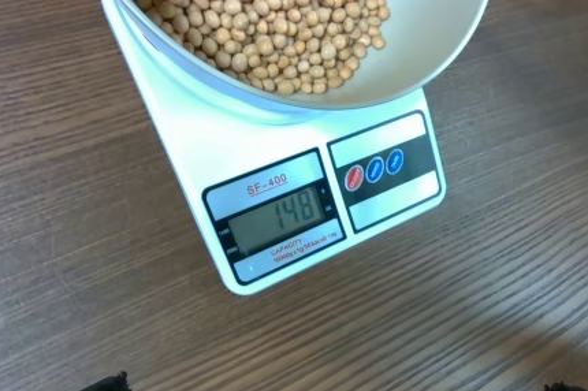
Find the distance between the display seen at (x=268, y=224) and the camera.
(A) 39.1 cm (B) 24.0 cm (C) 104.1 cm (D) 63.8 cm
B
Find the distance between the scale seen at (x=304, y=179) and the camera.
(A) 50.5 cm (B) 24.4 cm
B
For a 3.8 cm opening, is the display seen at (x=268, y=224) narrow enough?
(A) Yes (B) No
A
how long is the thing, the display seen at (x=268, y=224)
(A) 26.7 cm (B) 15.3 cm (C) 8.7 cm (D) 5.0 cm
D
